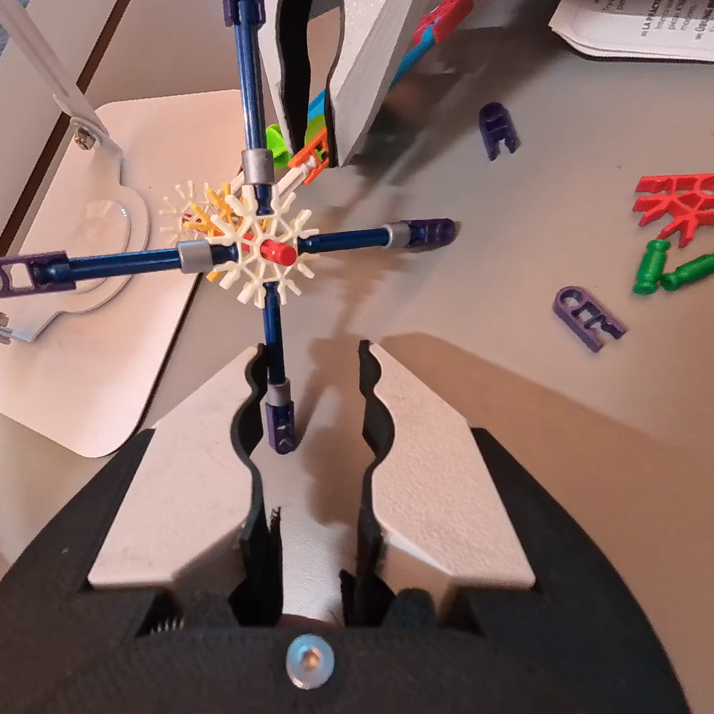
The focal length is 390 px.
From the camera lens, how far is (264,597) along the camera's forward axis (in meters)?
0.14

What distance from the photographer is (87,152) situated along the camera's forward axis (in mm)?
268

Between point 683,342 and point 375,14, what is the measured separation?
135 millimetres

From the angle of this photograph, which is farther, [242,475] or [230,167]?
[230,167]

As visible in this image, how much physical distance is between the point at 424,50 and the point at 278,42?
2.78 inches

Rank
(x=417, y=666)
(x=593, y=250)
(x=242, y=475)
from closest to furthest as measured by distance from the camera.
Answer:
(x=417, y=666), (x=242, y=475), (x=593, y=250)

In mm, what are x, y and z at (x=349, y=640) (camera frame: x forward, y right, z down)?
(48, -1, 37)

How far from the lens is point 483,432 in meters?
0.10

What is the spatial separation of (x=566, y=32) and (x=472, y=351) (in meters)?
0.13

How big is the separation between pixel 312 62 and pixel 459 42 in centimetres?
7.9

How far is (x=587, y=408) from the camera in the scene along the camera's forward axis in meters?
0.14

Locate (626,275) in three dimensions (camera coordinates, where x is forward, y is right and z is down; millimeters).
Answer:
(149, 90, -26)

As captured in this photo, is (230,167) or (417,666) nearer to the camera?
(417,666)

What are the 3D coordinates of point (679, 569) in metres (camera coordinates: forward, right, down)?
(0.117, 0.089, 0.061)

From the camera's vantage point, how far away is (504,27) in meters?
0.20

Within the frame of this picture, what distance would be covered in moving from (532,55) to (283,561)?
0.24m

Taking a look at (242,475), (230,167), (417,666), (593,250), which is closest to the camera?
(417,666)

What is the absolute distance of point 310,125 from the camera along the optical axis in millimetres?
165

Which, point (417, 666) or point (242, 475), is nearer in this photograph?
point (417, 666)

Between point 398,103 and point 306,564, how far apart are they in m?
0.21

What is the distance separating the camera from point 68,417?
0.650 feet

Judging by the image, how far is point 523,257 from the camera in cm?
16.1

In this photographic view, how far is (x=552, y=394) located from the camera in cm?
14.2
